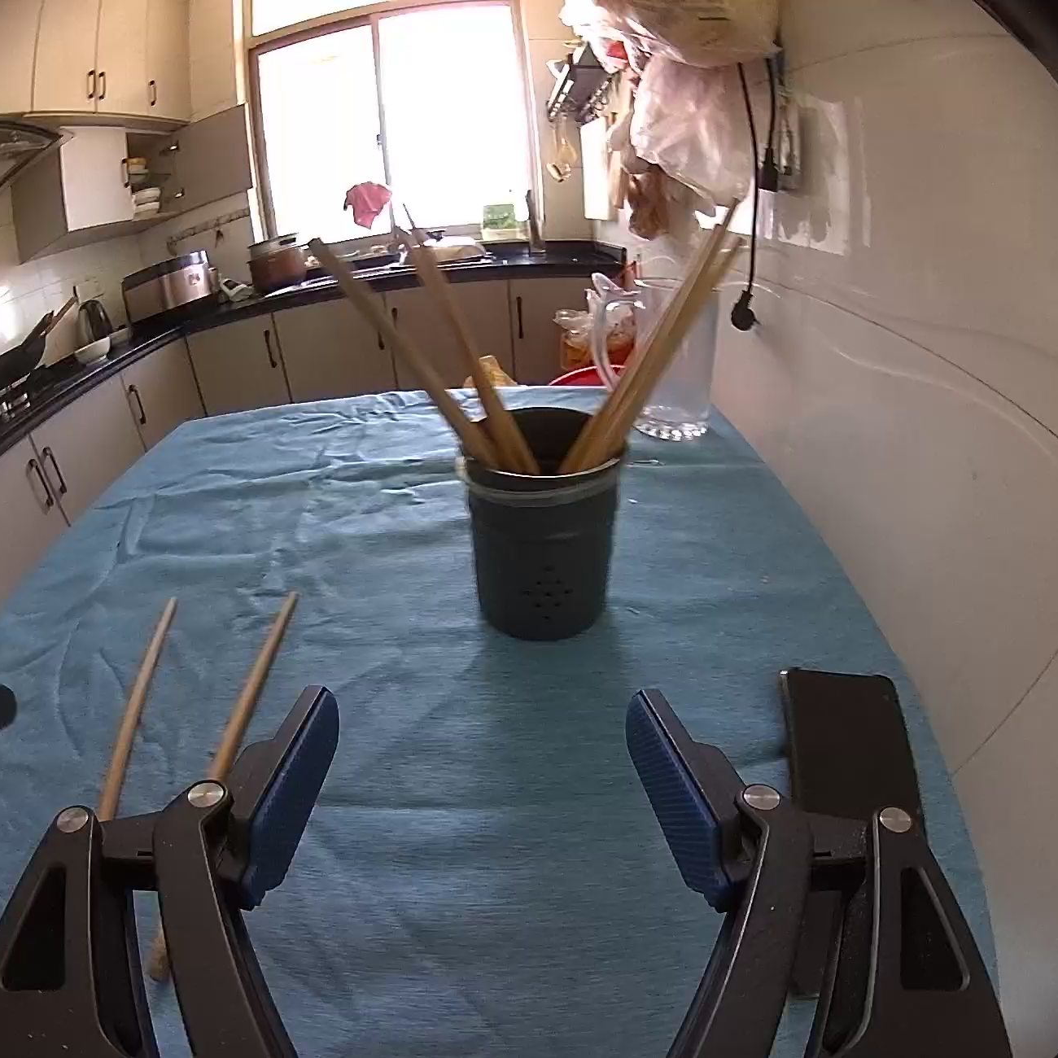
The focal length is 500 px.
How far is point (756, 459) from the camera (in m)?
0.409
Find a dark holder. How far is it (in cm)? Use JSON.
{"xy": [541, 531], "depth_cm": 21.7}
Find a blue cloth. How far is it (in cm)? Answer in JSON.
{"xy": [483, 890], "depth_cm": 16.1}
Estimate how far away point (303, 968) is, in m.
0.132
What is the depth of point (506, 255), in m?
1.484
